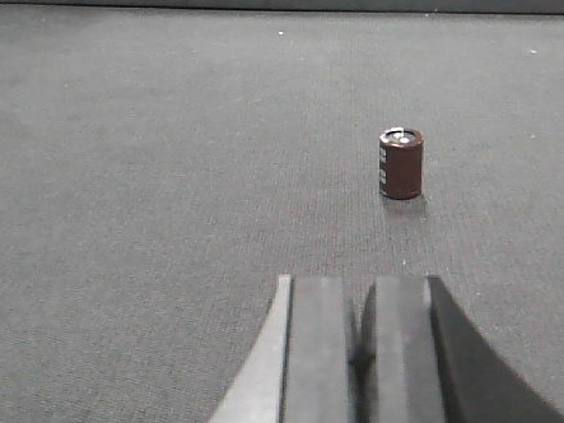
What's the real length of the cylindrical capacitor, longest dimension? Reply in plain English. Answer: close to 0.05m
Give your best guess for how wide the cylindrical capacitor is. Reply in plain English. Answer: 0.03m, roughly.
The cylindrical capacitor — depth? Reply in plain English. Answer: 0.42m from the camera.
